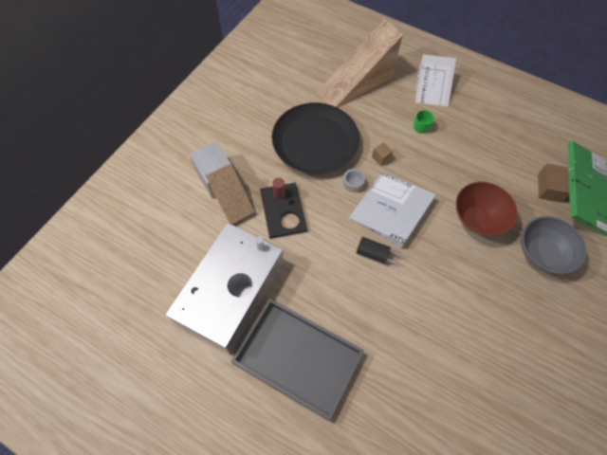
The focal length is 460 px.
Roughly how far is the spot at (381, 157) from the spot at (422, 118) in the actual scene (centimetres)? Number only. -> 12.0
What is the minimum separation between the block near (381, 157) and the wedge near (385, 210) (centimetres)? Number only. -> 1.2
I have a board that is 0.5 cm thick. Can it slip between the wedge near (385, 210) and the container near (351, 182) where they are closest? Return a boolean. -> True
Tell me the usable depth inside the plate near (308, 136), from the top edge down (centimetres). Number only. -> 1.5
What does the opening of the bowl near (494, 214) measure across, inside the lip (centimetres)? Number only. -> 8.6
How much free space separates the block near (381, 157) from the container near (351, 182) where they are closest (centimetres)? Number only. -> 4.1
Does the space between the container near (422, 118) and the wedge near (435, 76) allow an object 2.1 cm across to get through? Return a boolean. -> True
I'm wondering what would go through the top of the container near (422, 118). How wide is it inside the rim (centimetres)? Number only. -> 2.8
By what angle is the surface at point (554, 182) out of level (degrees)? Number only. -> 0
